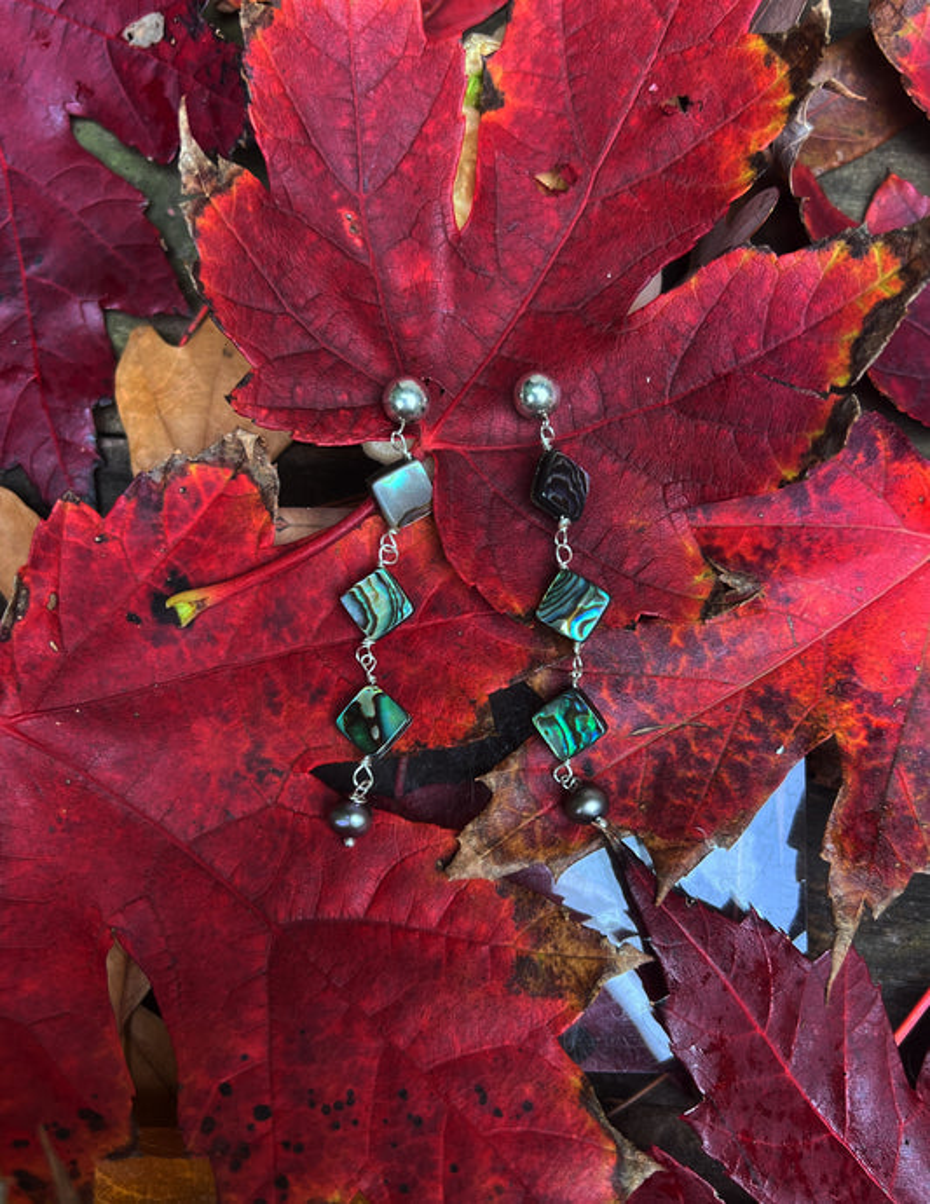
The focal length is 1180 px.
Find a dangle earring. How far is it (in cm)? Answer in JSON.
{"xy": [382, 608], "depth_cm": 17.1}
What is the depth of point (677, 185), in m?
0.161
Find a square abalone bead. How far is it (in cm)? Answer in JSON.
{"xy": [372, 721], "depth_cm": 17.3}
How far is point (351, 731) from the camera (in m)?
0.174
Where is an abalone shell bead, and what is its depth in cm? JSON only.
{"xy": [569, 725], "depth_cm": 18.0}
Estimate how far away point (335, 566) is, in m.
0.175
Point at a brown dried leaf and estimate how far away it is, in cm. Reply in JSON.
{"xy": [180, 395], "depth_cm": 19.1}
